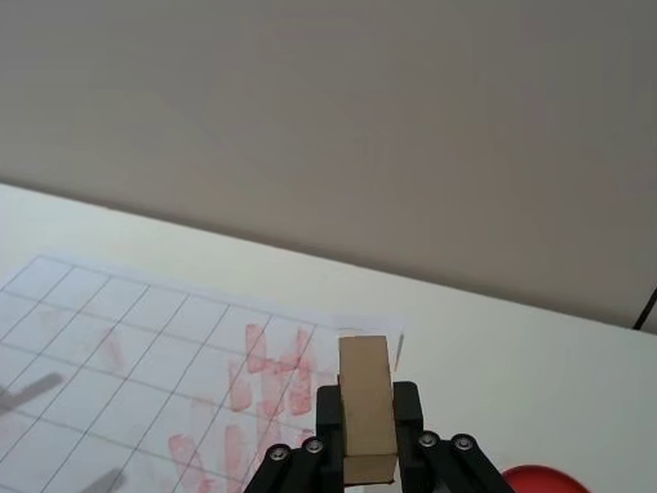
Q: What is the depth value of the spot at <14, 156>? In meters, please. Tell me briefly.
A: Estimated at 0.468 m.
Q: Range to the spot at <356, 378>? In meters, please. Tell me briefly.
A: Approximately 0.165 m.
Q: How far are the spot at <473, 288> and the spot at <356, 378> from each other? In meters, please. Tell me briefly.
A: Straight line: 0.249 m.
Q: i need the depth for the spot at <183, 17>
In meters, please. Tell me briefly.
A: 0.348 m.
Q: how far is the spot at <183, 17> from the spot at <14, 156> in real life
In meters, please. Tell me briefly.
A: ~0.230 m
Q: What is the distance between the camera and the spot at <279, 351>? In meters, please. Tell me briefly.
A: I'd estimate 0.338 m.
